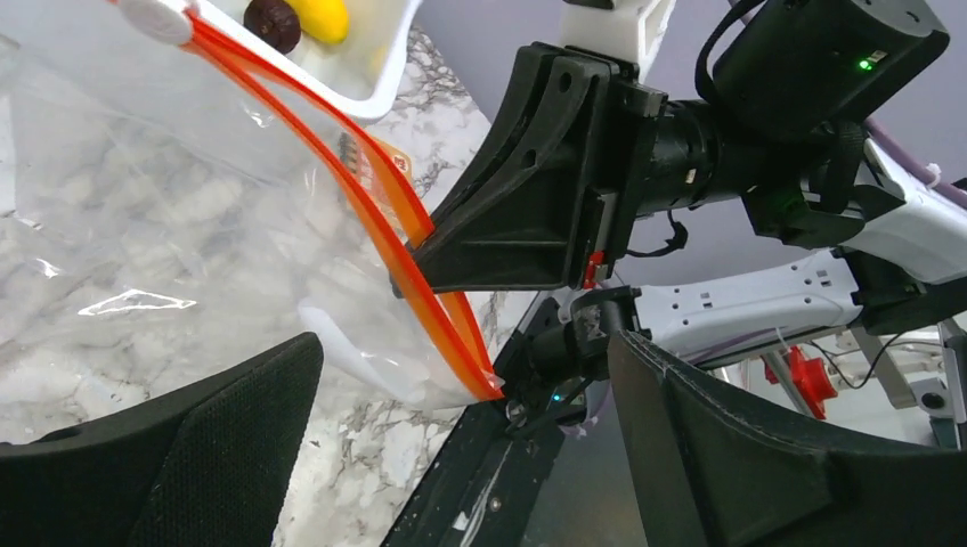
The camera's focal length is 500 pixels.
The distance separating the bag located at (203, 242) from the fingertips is 31 centimeters.
